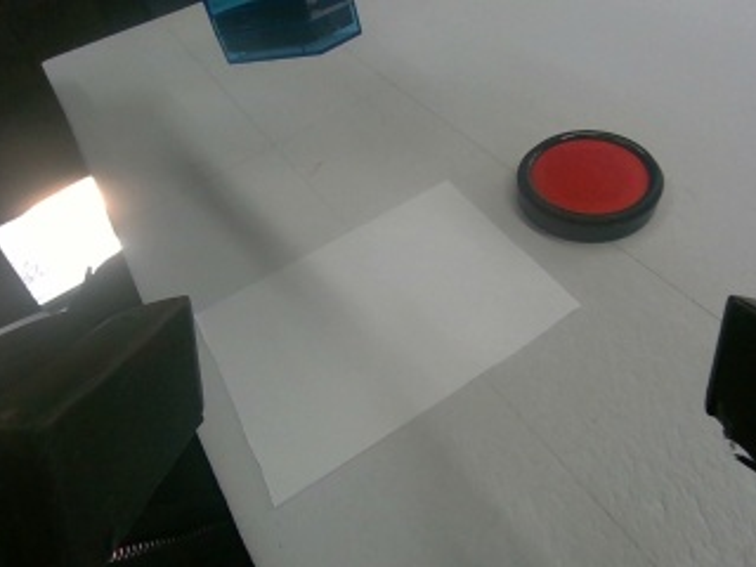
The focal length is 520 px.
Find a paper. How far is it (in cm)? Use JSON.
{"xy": [348, 341], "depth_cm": 22.9}
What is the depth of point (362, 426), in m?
0.203
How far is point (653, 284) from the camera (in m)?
0.224
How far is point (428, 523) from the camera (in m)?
0.179
